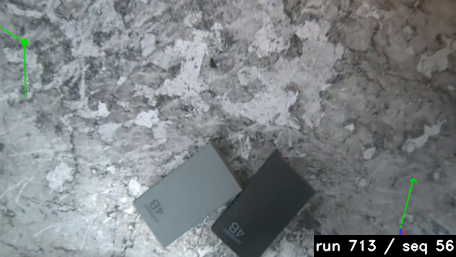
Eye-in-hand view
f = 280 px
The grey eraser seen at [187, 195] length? 4 cm
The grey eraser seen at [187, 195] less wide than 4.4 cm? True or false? true
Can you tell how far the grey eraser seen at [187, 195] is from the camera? 13 cm
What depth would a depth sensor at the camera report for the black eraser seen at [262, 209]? 13 cm
